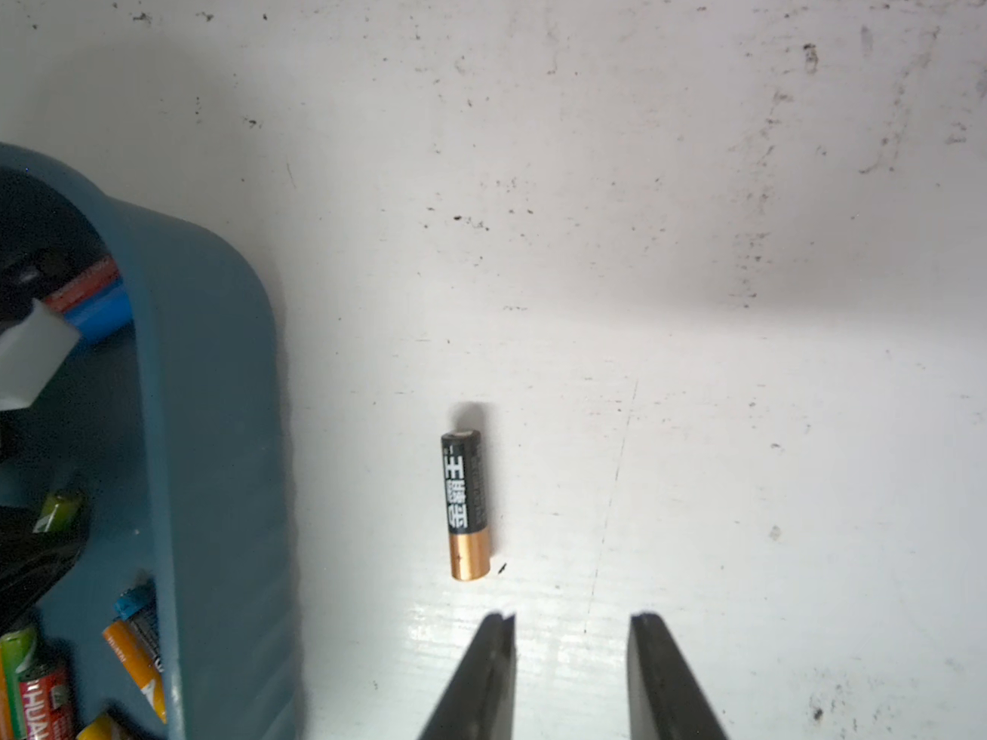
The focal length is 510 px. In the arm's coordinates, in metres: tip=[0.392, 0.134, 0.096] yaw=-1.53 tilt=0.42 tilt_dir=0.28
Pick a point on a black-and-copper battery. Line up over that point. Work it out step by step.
Black-and-copper battery: pixel (469, 539)
Where the gripper would land: (587, 491)
Offset right in the image ≈ -0.041 m
Offset up in the image ≈ -0.014 m
Image right, in the arm's axes = (cos(yaw), sin(yaw)) = (cos(-1.53), sin(-1.53)) = (0.041, -0.999)
Image up, in the arm's axes = (-sin(yaw), cos(yaw)) = (0.999, 0.041)
Move = offset right * image right + offset up * image up = -0.041 * (0.041, -0.999) + (-0.014) * (0.999, 0.041) = (-0.016, 0.040) m
Goal = tip + move = (0.392, 0.134) + (-0.016, 0.040) = (0.376, 0.174) m
Length of the move = sqrt((-0.016)^2 + 0.040^2) = 0.043 m
Already lined up (within 0.02 m)? 0.043 >= 0.02, so no
